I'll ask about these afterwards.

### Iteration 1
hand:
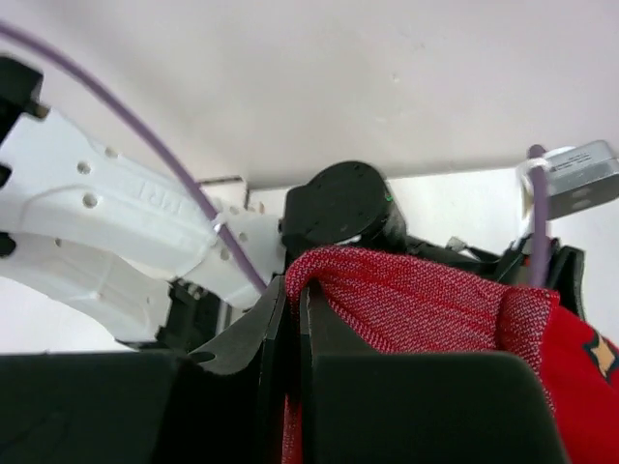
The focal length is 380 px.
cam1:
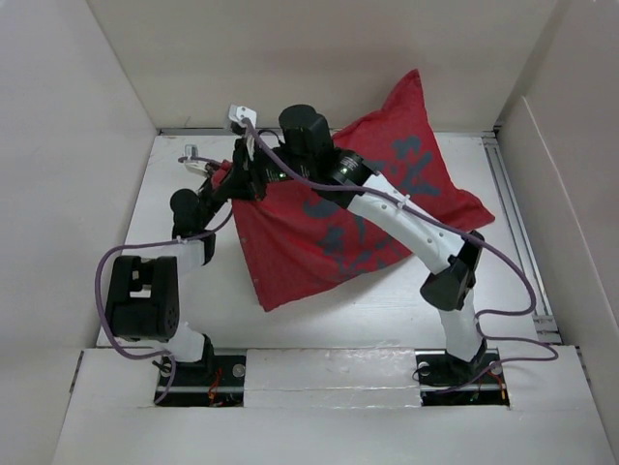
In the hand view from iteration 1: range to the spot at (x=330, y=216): 22 centimetres

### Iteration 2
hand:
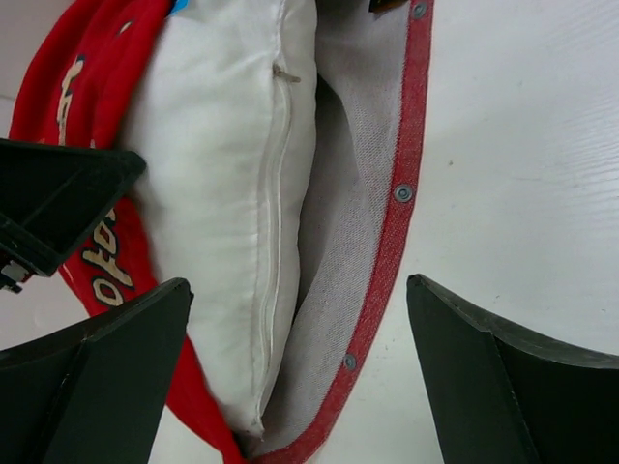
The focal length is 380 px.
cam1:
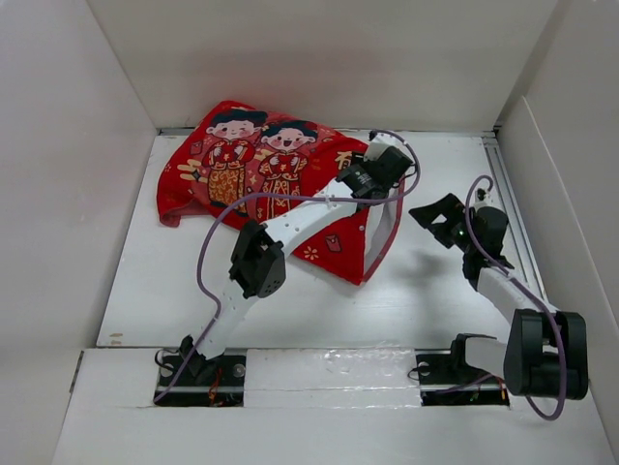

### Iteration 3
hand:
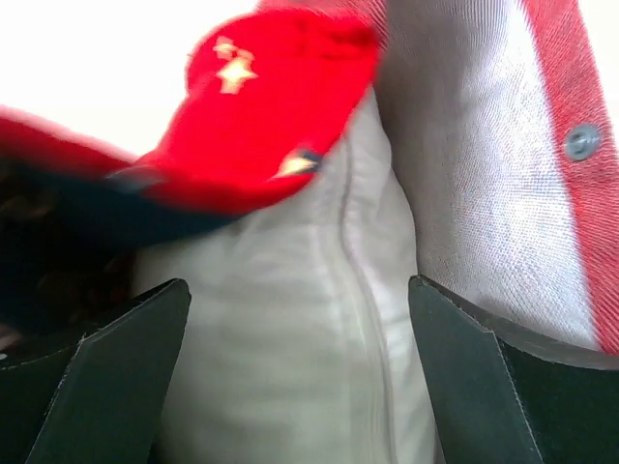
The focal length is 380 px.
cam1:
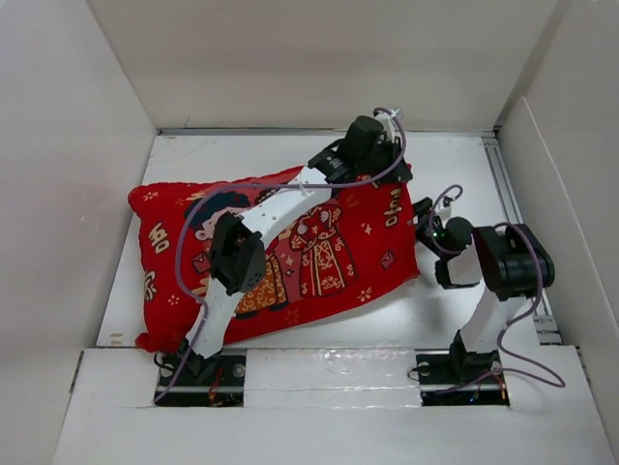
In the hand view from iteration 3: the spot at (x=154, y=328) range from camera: 12 centimetres
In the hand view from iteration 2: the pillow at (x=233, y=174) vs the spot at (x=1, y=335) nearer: the pillow at (x=233, y=174)
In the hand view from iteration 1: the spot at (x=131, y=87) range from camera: 52 centimetres
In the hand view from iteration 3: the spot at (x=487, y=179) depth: 16 centimetres
